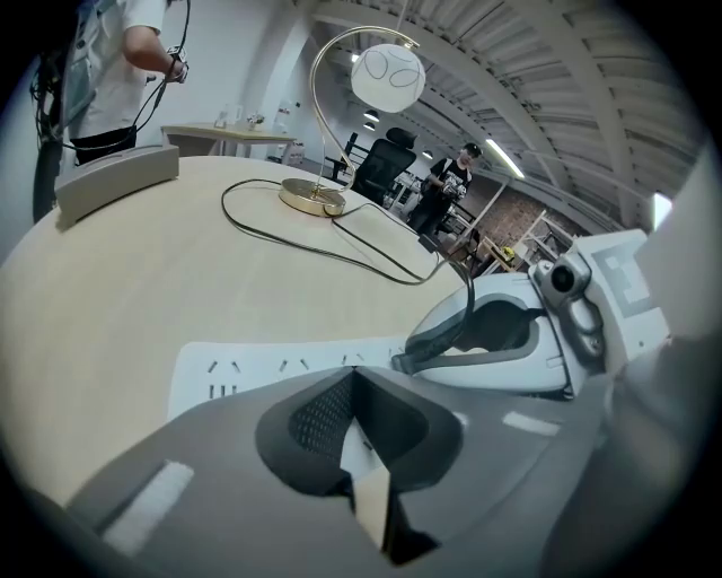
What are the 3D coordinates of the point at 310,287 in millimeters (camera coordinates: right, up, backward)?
(-51, -1, -180)

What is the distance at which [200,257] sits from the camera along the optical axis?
0.449 feet

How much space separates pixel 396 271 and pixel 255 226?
0.756ft

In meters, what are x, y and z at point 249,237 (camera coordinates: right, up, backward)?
(-0.136, 0.061, -0.189)

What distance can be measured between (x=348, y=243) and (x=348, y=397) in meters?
0.237

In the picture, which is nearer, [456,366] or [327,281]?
[456,366]

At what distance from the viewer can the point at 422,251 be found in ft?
1.396

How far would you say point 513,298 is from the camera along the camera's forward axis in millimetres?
93

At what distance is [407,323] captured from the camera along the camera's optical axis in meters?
0.207

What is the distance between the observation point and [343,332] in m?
0.158

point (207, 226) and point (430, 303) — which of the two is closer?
point (207, 226)

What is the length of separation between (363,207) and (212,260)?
1.394 ft

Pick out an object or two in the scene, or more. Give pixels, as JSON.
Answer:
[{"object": "power strip", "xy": [254, 373]}]

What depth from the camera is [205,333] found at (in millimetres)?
100

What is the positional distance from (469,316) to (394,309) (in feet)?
0.392

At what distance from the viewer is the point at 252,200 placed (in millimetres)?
252

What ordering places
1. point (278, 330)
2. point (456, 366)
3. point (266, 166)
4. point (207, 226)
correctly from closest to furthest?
point (456, 366) → point (278, 330) → point (207, 226) → point (266, 166)

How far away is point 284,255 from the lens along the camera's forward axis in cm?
19.5
